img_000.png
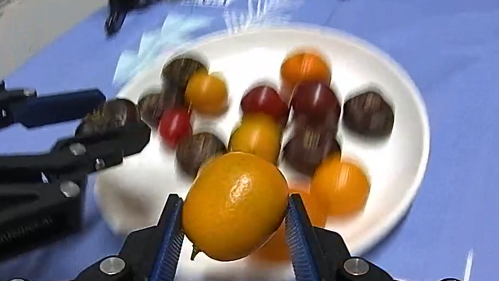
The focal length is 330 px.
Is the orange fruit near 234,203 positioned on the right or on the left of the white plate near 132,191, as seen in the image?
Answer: Right.
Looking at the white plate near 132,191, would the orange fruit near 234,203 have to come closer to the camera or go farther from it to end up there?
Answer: Farther.
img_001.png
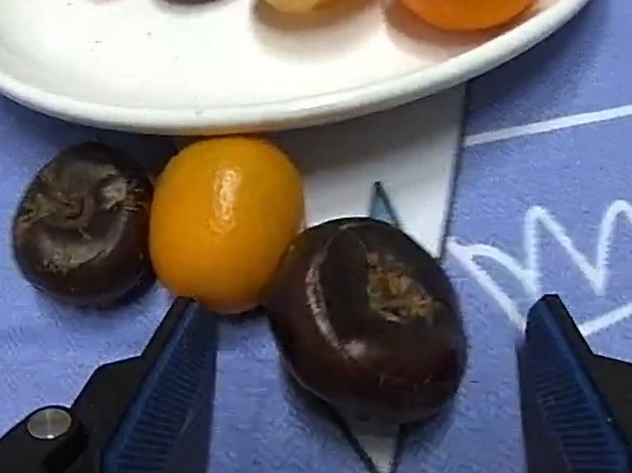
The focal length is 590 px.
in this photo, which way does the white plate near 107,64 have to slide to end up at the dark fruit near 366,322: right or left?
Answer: Right.
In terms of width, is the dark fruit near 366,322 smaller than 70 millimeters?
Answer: Yes.
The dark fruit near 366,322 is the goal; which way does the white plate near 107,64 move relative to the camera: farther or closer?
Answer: Closer.
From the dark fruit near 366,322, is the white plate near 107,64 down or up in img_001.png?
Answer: Up.
